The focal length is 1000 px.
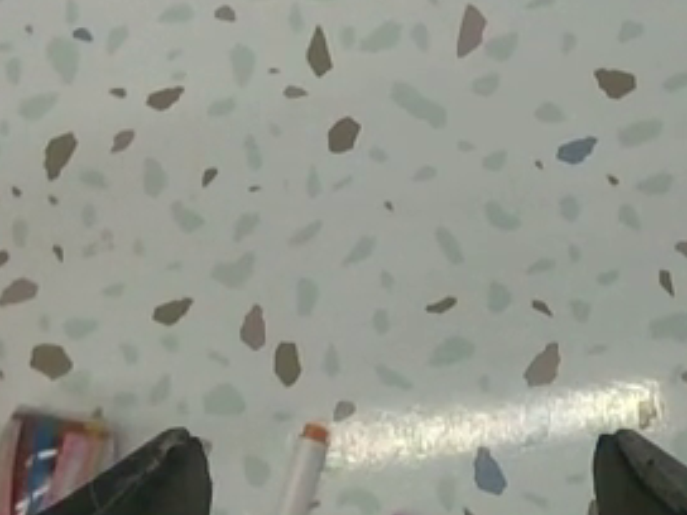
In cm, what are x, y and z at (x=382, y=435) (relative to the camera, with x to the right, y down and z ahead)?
(1.8, 8.0, 44.1)

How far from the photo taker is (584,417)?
0.431 meters

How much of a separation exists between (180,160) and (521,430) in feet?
0.680

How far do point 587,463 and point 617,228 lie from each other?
0.355 ft

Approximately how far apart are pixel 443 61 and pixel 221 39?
0.364ft

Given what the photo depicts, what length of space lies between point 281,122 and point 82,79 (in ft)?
0.344

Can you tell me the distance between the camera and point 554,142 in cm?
46.6

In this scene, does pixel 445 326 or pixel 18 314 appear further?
pixel 18 314

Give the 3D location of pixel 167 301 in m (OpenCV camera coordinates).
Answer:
(-0.082, 0.021, 0.472)

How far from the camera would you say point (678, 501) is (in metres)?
0.105

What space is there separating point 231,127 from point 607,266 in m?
0.191

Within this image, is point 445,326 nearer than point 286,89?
Yes

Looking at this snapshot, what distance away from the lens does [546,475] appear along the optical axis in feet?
1.399

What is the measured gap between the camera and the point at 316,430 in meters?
0.441

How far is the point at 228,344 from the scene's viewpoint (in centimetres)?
46.2

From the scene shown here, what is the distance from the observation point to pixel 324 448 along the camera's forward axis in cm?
44.0

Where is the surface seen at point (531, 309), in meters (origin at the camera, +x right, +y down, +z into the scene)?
(0.086, 0.024, 0.447)

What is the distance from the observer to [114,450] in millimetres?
457

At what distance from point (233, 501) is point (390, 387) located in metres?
0.087

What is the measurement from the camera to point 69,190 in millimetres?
494
